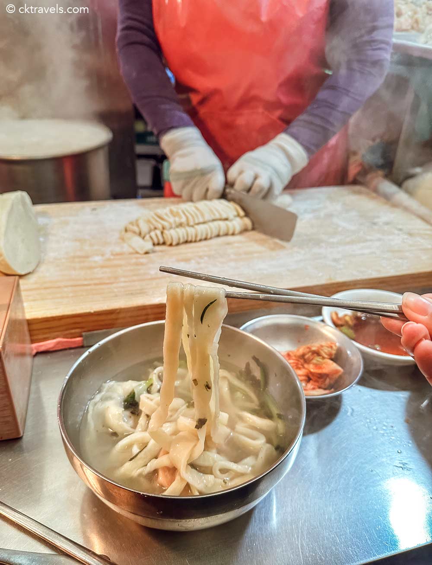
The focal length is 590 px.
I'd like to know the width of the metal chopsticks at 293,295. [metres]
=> Roughly 0.007 metres.
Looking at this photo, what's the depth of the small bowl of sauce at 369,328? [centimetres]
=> Roughly 59.0 centimetres.
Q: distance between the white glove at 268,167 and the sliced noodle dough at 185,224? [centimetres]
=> Roughly 15.2 centimetres.
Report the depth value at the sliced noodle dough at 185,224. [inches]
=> Roughly 28.5 inches.
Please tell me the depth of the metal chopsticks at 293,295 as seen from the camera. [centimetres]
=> Roughly 41.8 centimetres.
